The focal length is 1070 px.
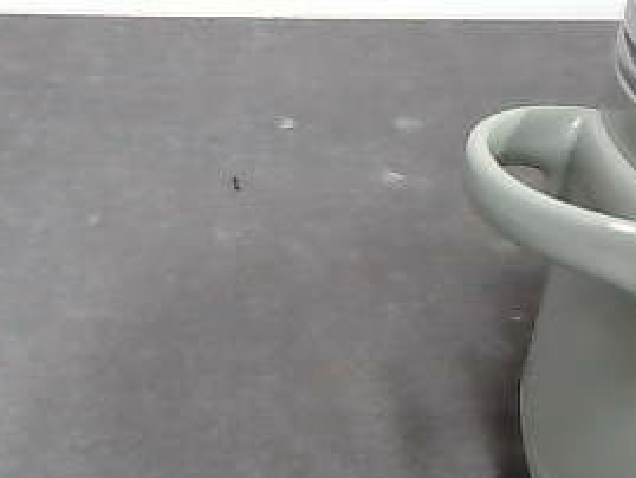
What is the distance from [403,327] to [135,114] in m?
0.25

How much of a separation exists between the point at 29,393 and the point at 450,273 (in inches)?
7.06

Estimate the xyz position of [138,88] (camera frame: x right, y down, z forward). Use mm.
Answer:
(-104, -86, 626)

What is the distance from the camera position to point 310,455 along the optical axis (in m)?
0.33

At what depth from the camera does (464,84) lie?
64.9cm

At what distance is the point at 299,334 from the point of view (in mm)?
396

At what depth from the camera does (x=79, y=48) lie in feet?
2.25

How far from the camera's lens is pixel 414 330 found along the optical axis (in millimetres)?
403

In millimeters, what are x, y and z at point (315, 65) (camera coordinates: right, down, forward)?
(-2, -105, 671)

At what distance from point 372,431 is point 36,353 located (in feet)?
0.40

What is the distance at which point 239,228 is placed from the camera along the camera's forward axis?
472 millimetres

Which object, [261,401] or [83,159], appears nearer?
[261,401]

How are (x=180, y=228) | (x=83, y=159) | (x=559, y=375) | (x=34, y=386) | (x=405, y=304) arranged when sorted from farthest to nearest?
1. (x=83, y=159)
2. (x=180, y=228)
3. (x=405, y=304)
4. (x=34, y=386)
5. (x=559, y=375)

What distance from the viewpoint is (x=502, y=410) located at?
36.1 cm

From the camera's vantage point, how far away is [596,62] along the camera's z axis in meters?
0.69

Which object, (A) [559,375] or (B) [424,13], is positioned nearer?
(A) [559,375]

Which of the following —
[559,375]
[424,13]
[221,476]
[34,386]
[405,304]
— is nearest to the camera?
[559,375]

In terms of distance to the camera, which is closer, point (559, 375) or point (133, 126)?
point (559, 375)

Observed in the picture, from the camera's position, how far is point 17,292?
413 millimetres

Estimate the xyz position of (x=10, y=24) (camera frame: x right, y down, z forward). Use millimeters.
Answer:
(-205, -142, 722)

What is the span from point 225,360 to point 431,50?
375 millimetres

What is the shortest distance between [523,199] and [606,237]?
0.059 feet

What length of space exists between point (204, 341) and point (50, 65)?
326mm
